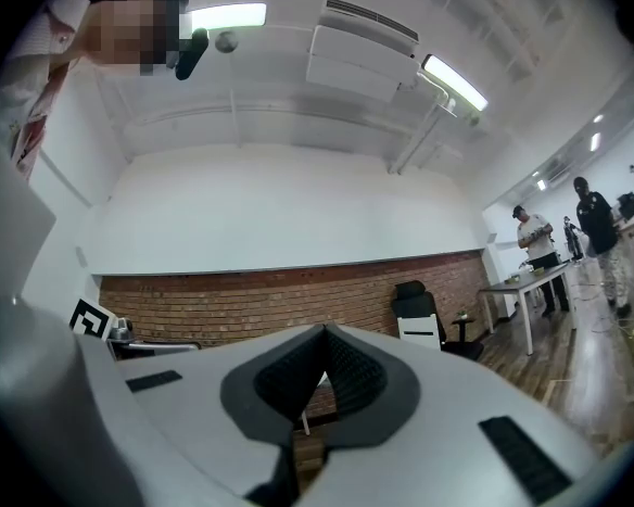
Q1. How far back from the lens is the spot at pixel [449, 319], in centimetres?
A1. 160.3 centimetres

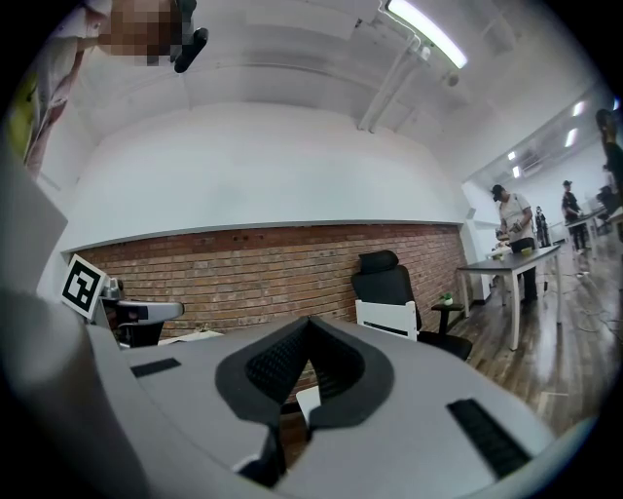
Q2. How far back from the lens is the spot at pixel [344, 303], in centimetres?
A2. 106.5 centimetres

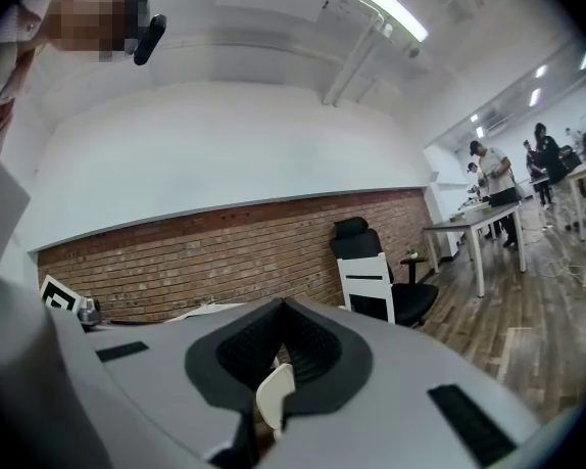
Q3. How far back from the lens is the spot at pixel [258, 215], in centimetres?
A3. 122.6 centimetres

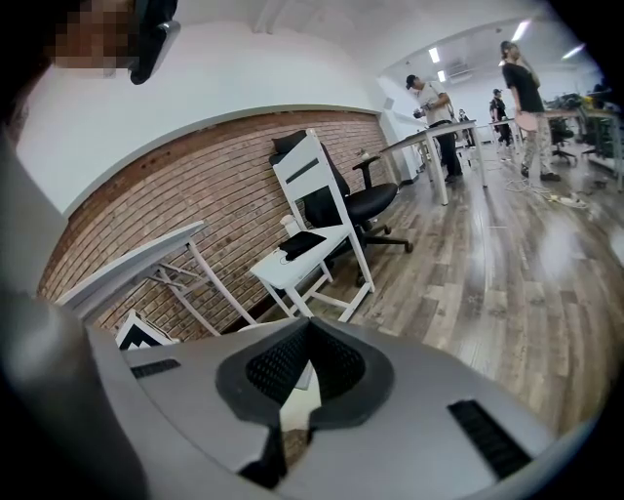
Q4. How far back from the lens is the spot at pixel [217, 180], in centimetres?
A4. 85.1 centimetres

